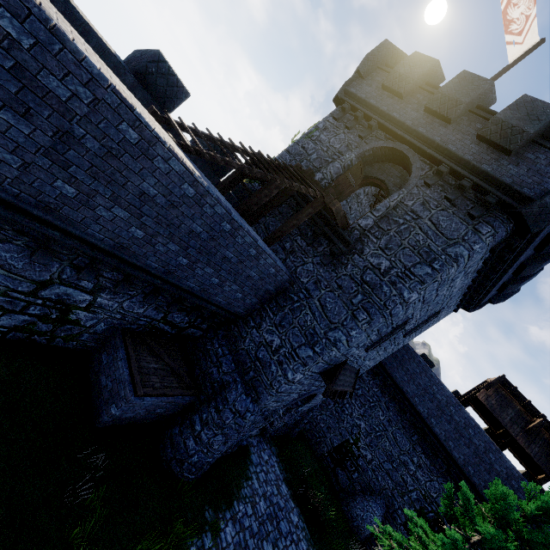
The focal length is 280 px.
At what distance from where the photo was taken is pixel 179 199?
6.00 metres

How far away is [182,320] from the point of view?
1028 centimetres

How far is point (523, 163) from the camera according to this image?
898cm

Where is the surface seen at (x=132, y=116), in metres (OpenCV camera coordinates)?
(-2.33, -2.60, 4.50)

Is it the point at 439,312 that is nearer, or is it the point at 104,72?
the point at 104,72

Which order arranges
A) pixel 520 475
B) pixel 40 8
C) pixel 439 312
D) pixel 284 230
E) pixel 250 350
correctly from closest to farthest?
pixel 40 8 < pixel 284 230 < pixel 250 350 < pixel 439 312 < pixel 520 475

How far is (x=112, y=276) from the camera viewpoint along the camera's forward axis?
286 inches

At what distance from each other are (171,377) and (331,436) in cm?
1650

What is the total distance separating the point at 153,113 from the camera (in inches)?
261

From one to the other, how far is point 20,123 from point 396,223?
10.5 metres

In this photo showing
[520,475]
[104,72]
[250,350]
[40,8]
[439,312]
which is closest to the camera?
[40,8]

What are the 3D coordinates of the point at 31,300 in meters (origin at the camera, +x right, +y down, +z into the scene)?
(-5.89, 0.61, 6.64)

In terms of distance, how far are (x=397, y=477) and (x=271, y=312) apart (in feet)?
54.5

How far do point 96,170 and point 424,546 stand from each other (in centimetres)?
1625

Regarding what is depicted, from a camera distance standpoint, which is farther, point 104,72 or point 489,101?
point 489,101

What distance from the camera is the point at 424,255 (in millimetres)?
9586

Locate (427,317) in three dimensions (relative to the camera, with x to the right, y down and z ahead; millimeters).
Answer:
(7701, 2147, 13883)

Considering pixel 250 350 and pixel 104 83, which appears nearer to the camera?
pixel 104 83

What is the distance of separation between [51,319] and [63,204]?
4.04m

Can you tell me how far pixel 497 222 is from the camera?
9078 millimetres

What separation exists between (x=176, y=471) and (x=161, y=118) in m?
10.5

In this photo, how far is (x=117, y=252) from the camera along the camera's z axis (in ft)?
20.2

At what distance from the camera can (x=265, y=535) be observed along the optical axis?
34.6 ft
